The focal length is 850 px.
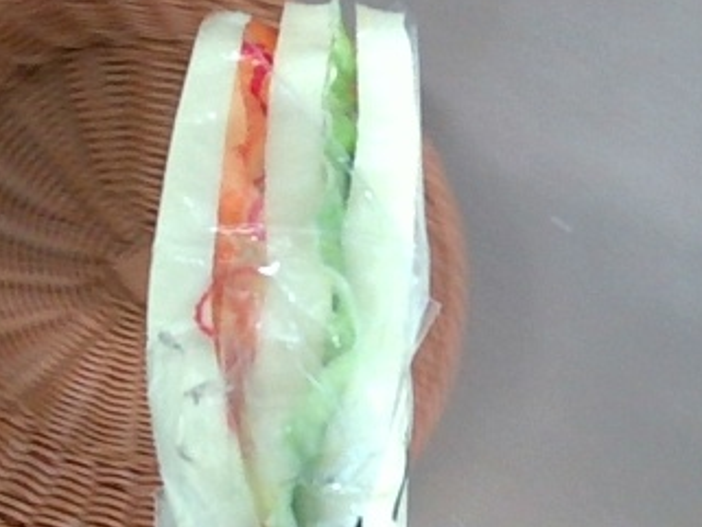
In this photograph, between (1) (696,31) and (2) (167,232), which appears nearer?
(2) (167,232)

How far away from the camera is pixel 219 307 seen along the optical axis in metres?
0.13

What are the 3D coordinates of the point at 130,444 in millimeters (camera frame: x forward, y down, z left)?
(437, 94, 114)

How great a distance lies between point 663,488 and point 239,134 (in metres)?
0.38

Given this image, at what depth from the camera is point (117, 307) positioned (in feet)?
1.36

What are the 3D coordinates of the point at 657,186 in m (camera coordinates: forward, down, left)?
(0.405, -0.037, -0.146)

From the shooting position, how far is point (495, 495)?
449 millimetres

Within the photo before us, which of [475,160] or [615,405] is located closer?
[475,160]

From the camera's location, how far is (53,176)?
1.313ft

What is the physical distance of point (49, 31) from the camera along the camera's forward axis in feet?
1.21

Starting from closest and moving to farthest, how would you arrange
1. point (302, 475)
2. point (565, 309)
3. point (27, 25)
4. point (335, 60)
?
point (302, 475) → point (335, 60) → point (27, 25) → point (565, 309)

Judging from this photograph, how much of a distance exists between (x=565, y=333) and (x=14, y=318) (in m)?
0.28

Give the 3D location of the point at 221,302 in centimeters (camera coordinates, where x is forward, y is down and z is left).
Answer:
(13.4, 0.6, 2.0)

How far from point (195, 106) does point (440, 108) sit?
0.867 ft

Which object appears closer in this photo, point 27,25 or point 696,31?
point 27,25

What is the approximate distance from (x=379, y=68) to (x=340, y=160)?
2.0 cm

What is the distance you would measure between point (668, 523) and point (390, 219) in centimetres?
38.1

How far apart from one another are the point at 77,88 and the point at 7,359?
0.14 m

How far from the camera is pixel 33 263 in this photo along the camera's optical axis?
0.41 meters

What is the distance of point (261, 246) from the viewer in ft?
0.45

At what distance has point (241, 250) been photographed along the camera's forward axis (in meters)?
0.14

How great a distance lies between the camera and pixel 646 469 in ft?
1.45

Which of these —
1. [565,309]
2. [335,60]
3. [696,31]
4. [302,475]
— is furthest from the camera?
[565,309]
